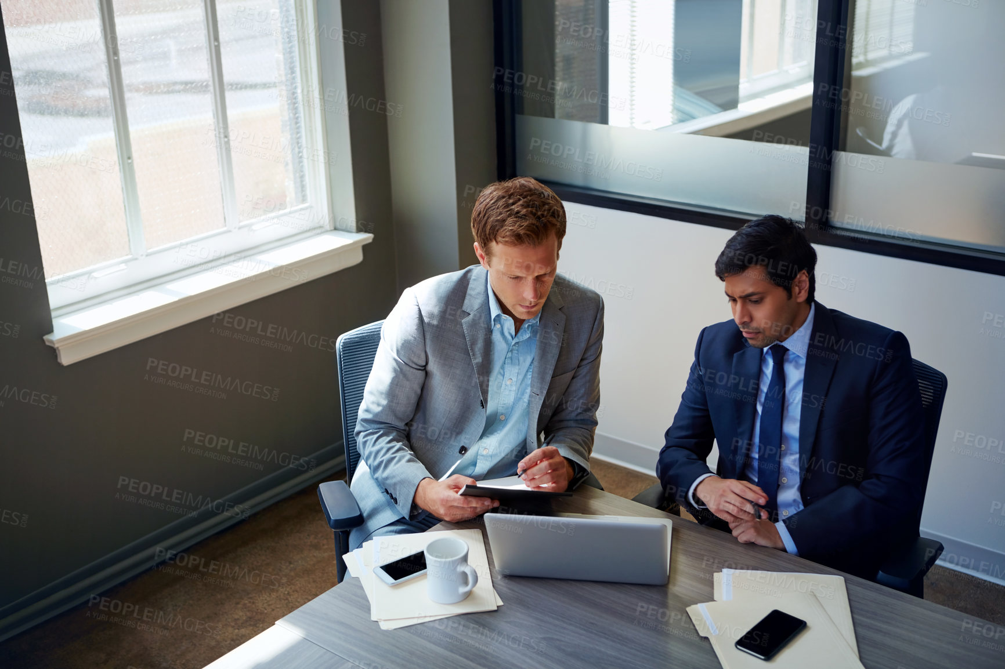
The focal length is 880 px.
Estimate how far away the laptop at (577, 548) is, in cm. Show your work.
Edge pixels: (490, 545), (669, 552)
Actual span across the line of sight: about 34.6 cm
Span in pixels = sqrt((669 - 490)^2 + (552 - 545)^2) = 179 px
Depth = focal length * actual span / span in pixels = 880 * 34.6 / 179 = 170.1 cm
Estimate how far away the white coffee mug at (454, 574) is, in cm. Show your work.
Edge pixels: (450, 537), (450, 603)
Actual span across the line of sight: about 12.7 cm
Span in pixels = 603 - 537 = 66 px
Depth = focal length * actual span / span in pixels = 880 * 12.7 / 66 = 169.3 cm
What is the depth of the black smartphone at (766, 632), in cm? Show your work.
Edge pixels: (735, 646), (806, 623)
Actual span across the line of sight: about 13.4 cm
Span in pixels = sqrt((806 - 735)^2 + (646 - 623)^2) = 75 px
Depth = focal length * actual span / span in pixels = 880 * 13.4 / 75 = 157.2 cm
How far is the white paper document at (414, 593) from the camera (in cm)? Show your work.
Edge pixels: (349, 573), (485, 547)
Actual span across the line of sight: about 27.2 cm
Span in pixels = sqrt((485 - 349)^2 + (573 - 547)^2) = 138 px
Depth = focal length * actual span / span in pixels = 880 * 27.2 / 138 = 173.4 cm
